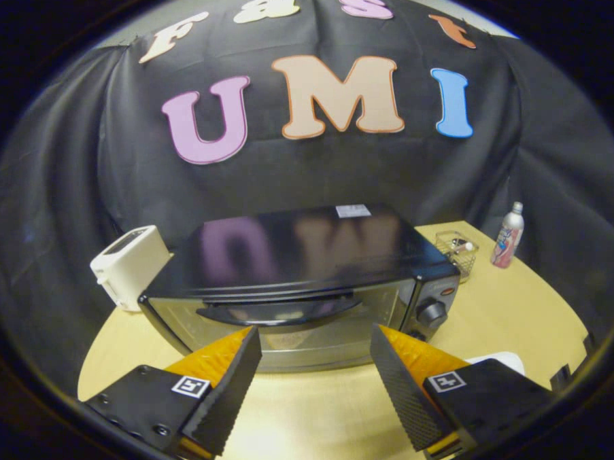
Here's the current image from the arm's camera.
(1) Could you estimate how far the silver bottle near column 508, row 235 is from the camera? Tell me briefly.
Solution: The depth is 15.0 inches.
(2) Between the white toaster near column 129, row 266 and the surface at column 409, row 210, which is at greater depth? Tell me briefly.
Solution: That's the surface at column 409, row 210.
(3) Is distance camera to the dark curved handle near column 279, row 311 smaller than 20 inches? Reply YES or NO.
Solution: YES
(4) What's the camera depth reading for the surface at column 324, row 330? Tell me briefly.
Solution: It's roughly 8.1 inches from the lens.
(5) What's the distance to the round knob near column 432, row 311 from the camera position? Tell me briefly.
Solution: 7.2 inches or so.
